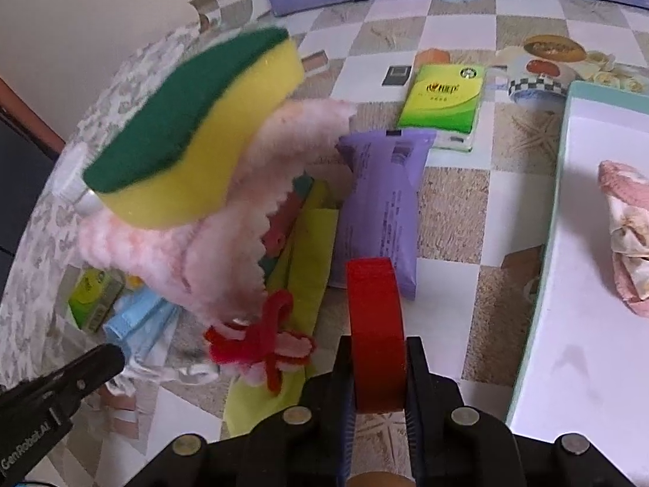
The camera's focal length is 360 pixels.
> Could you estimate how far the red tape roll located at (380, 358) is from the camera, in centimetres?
About 10.0 centimetres from the camera.
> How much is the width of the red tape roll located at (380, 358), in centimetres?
roughly 1.5 centimetres
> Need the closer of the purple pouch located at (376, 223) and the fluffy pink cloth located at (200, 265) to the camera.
The fluffy pink cloth is closer.
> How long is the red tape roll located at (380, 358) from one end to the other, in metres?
Estimated 0.049 metres.
